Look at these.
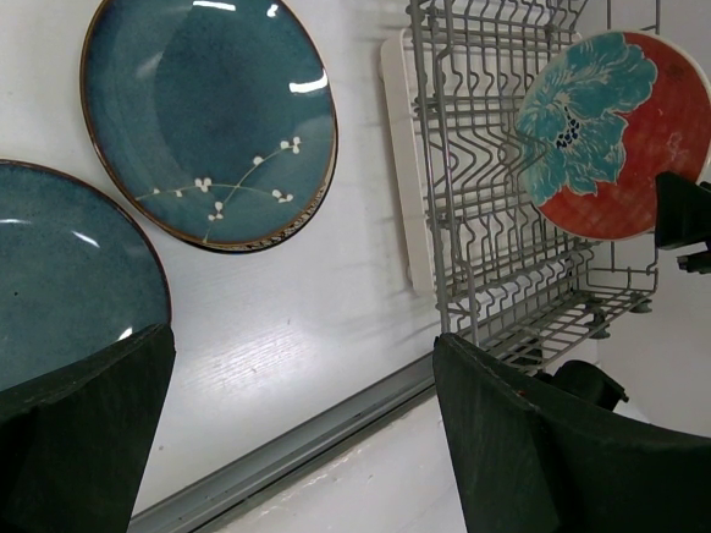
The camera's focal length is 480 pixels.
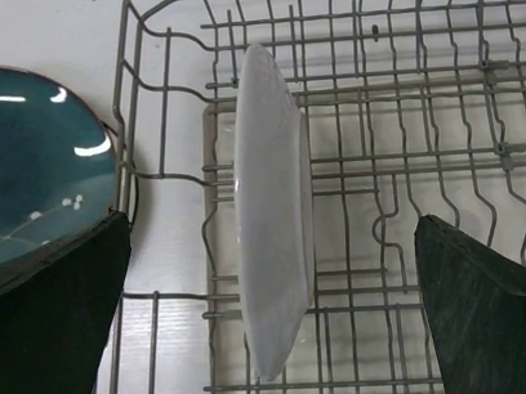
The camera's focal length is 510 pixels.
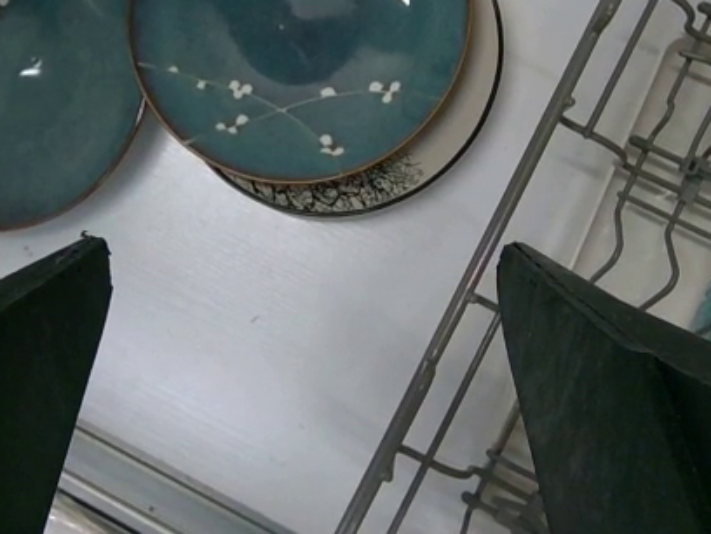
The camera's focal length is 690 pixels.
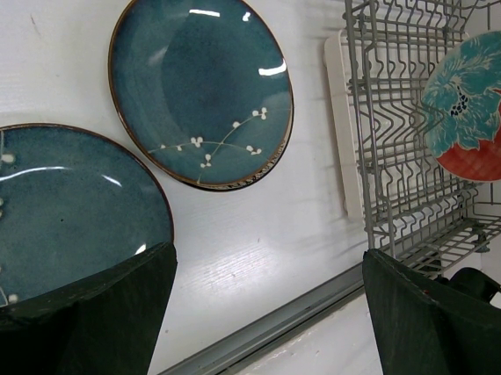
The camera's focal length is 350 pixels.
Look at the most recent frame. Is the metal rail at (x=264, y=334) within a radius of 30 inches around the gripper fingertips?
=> yes
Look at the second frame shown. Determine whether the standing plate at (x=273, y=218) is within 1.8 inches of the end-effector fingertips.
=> no
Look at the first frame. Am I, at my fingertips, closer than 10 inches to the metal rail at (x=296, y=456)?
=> no
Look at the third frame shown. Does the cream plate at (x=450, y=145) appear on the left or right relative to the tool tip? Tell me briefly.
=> Right, that's it.
